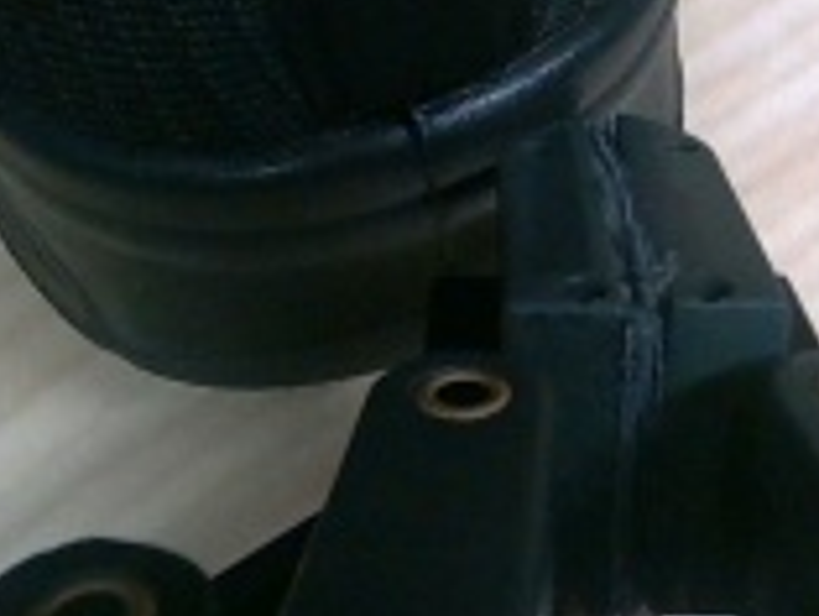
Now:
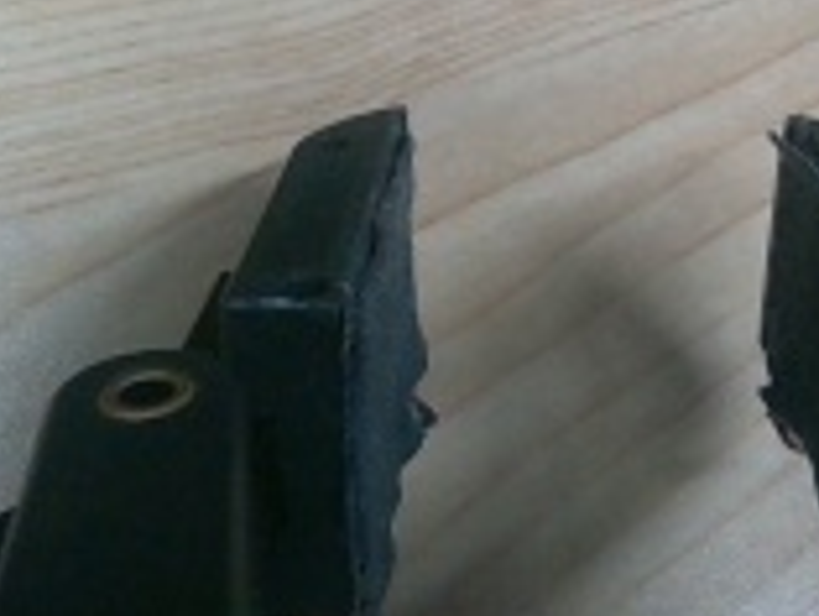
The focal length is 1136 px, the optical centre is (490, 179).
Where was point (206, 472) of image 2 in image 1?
on the gripper
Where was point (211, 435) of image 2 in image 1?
on the gripper
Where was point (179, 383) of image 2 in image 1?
on the gripper
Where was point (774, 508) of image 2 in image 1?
out of view
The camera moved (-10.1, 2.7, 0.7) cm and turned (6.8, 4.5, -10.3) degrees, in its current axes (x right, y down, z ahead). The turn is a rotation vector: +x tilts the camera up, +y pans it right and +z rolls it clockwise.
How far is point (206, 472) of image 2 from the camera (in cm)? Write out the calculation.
Same point in image 1: it moves with the camera, so can't triangulate
Depth by eye: about 6.2 cm
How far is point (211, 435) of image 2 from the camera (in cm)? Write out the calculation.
Same point in image 1: it moves with the camera, so can't triangulate
Depth by eye: about 6.5 cm
